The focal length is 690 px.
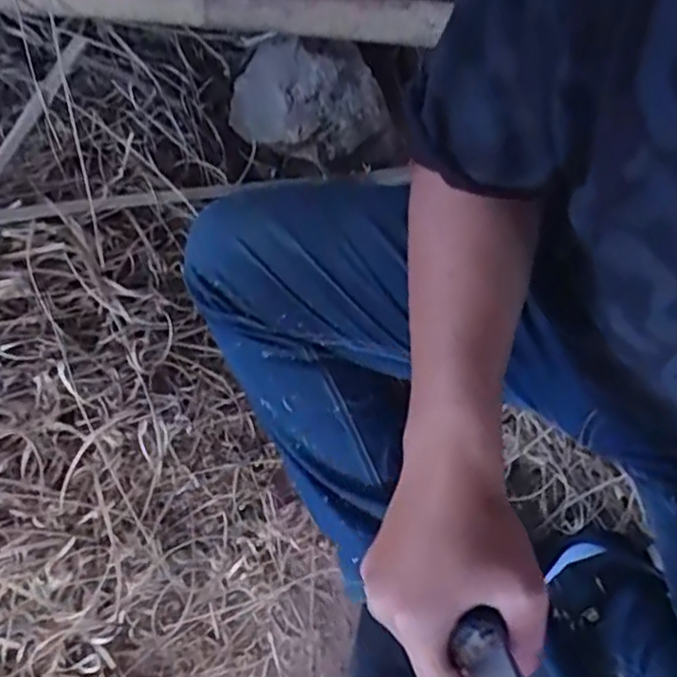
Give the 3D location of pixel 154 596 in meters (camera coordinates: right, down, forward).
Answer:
(-0.181, 0.254, 0.680)

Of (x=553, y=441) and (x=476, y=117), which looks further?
(x=553, y=441)

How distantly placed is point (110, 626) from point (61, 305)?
0.312 metres

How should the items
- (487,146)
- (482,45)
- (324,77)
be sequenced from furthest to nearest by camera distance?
(324,77), (487,146), (482,45)

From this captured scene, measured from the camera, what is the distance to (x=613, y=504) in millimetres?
714

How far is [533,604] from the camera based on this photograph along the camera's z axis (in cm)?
32.5

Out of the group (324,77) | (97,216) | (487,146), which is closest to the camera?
(487,146)

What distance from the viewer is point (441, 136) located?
0.366 m

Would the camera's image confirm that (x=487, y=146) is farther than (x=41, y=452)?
No

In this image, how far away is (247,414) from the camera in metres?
0.743

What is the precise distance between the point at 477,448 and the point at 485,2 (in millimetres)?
210

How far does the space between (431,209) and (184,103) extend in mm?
518

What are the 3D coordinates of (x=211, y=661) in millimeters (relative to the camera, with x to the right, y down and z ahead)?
(-125, 318, 684)

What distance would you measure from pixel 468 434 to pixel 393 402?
1.078ft

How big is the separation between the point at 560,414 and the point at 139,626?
43.6 cm

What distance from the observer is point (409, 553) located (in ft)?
1.125

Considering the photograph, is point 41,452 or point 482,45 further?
point 41,452

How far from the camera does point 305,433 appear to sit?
0.655 meters

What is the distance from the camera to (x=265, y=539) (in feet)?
2.323

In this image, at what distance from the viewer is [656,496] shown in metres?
0.496

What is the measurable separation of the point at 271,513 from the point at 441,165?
446mm

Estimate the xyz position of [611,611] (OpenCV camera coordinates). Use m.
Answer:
(0.217, 0.217, 0.551)

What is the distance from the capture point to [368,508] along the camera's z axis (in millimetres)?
649
